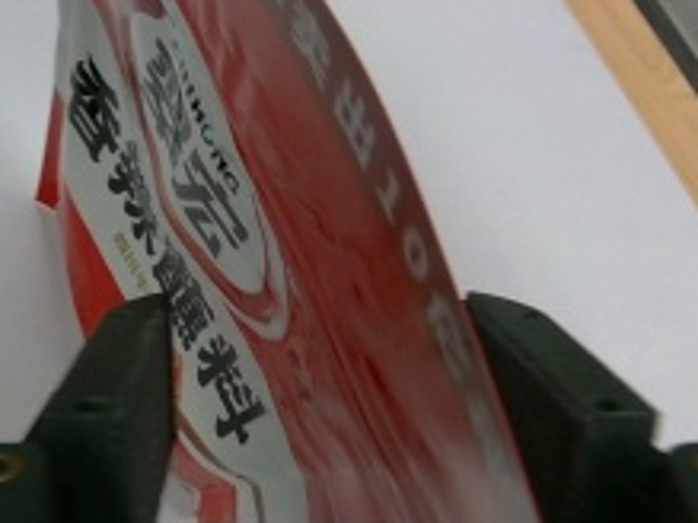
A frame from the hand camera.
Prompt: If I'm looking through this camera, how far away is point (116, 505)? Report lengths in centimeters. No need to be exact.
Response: Depth: 7 cm.

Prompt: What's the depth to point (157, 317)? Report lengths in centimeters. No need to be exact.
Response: It's about 9 cm away.

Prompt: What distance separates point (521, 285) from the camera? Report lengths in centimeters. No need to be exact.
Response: Roughly 34 cm.

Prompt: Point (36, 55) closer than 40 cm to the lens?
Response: yes

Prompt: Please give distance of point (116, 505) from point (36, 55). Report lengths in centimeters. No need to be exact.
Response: Roughly 29 cm in a straight line.

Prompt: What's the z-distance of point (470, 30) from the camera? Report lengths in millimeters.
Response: I'd say 413 mm.

